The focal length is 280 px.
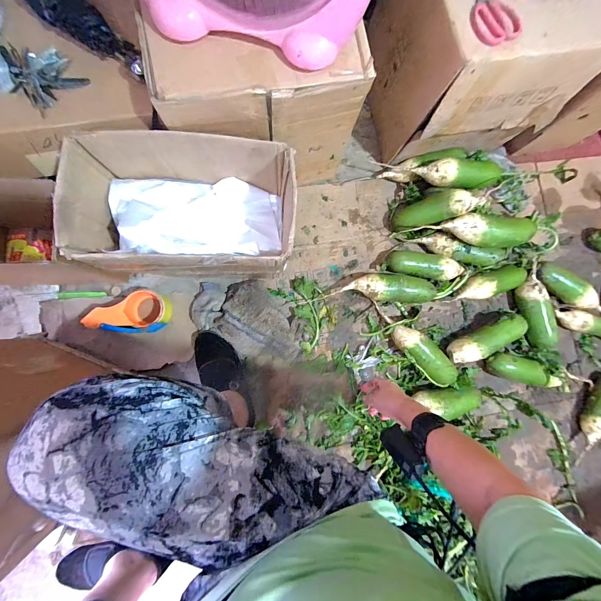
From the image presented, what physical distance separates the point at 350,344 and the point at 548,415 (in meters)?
0.55

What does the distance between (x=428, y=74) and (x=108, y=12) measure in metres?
0.55

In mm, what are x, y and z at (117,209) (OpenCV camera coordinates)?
(-336, -167, 512)

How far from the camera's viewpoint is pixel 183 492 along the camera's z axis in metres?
0.25

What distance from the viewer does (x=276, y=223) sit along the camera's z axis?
23.41 inches

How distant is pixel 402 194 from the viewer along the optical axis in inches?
28.91

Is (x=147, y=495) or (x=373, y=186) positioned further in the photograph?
(x=373, y=186)

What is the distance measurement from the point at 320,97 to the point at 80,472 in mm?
542

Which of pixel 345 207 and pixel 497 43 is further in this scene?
pixel 345 207

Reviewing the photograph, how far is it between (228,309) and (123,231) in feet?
0.81

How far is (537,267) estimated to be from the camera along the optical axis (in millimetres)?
703

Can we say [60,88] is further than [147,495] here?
Yes

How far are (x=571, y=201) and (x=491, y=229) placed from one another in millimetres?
365

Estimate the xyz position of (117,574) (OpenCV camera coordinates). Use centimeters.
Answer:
(-32.1, 48.2, 49.1)

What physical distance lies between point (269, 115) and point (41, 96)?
347 millimetres

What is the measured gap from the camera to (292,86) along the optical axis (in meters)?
0.40

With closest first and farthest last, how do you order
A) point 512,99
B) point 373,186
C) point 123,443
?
point 123,443 → point 512,99 → point 373,186

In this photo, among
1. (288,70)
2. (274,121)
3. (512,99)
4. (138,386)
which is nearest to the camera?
(138,386)

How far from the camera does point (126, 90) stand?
0.45 meters

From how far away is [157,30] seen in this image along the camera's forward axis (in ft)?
1.26

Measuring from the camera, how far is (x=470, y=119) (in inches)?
22.34

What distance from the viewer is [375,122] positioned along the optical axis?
0.73 m

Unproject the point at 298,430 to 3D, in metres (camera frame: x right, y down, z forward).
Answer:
(-0.004, 0.306, 0.655)
